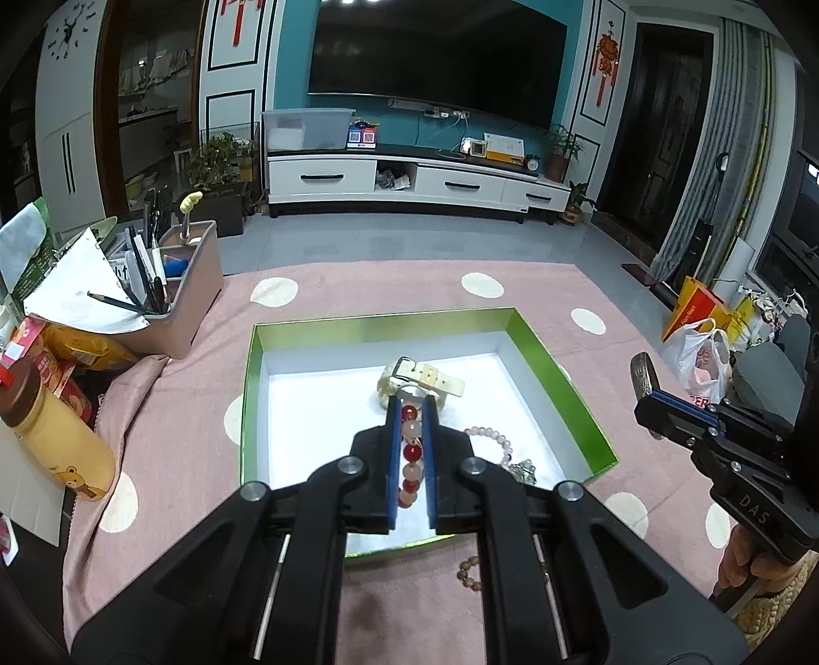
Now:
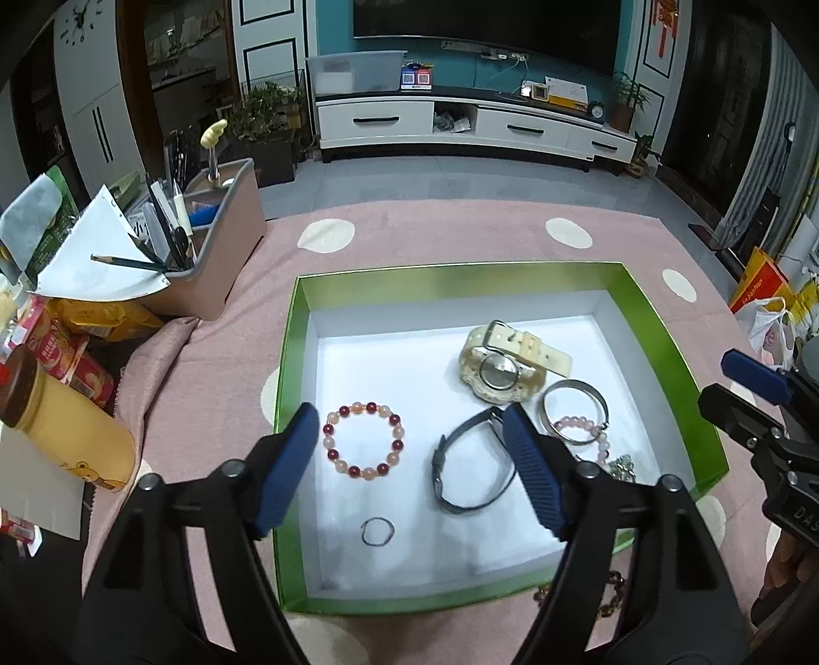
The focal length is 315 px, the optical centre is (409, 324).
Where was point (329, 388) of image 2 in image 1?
[277, 412]
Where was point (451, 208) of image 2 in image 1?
[378, 269]
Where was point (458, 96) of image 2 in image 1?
[400, 154]
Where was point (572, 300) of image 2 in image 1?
[474, 341]
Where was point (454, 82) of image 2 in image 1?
[397, 140]
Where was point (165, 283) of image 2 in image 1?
[145, 323]
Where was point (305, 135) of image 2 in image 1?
[255, 189]
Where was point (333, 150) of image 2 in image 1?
[281, 206]
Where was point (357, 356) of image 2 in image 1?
[299, 389]
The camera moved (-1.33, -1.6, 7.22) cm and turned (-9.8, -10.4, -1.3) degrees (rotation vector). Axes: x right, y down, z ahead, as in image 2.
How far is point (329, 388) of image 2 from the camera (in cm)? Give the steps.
In image 1: (277, 412)
Lens distortion: too large to triangulate
Depth ~ 23.5 cm
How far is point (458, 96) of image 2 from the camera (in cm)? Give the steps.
In image 1: (400, 154)
Lens distortion: too large to triangulate
Depth ~ 130.6 cm
